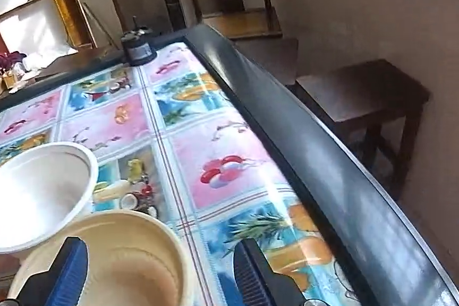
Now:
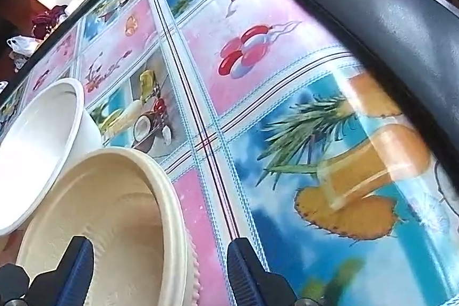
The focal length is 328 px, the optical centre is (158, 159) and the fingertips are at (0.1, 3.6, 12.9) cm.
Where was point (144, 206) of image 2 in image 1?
[135, 258]
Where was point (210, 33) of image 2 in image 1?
[196, 148]
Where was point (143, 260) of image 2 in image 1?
[125, 297]
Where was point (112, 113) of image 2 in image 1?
[98, 183]
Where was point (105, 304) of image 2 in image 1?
out of view
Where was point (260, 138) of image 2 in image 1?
[227, 230]
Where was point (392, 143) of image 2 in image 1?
[311, 245]
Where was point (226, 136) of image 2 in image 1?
[202, 224]
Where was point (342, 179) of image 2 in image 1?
[279, 261]
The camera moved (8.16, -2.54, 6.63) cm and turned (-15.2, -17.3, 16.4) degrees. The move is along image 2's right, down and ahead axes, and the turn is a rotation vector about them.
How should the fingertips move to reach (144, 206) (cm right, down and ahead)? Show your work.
In image 1: (135, 258)
Lens distortion: small
Without the rotation = (135, 258) rotated by (15.2, 17.3, -16.4) degrees = (250, 159)
Shift in x = 250 − 144 = 106 px
Pixels from centre = 250 − 158 = 92 px
Depth = (focal length × move right − pixels from centre × move ahead) / shift = (328 × 8.16 − 92 × 6.63) / 106 = (2676.48 − 609.96) / 106 = 2066.52 / 106 = 19.5 cm
Right of the camera = (x − centre x) × depth / focal length = (144 − 158) × 19.5 / 328 = -0.8 cm
Down from the camera = (y − centre y) × depth / focal length = (206 − 159) × 19.5 / 328 = 2.8 cm
Offset = (right, down, depth) − fingertips = (-0.8, 2.8, 19.5) − (0.1, 3.6, 12.9) = (-0.9, -0.8, 6.6) cm
Between the fingers? no
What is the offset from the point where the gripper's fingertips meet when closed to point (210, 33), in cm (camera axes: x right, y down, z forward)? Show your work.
In image 1: (196, 148)
Lens distortion: small
Without the rotation = (196, 148) rotated by (15.2, 17.3, -16.4) degrees = (288, 26)
Shift in x = 288 − 210 = 78 px
Pixels from centre = 288 − 158 = 130 px
Depth = (focal length × move right − pixels from centre × move ahead) / shift = (328 × 8.16 − 130 × 6.63) / 78 = (2676.48 − 861.9) / 78 = 1814.58 / 78 = 23.3 cm
Right of the camera ≈ 4.0 cm
Down from the camera ≈ -9.6 cm
Offset = (right, down, depth) − fingertips = (4.0, -9.6, 23.3) − (0.1, 3.6, 12.9) = (3.9, -13.2, 10.4) cm
Between the fingers? no
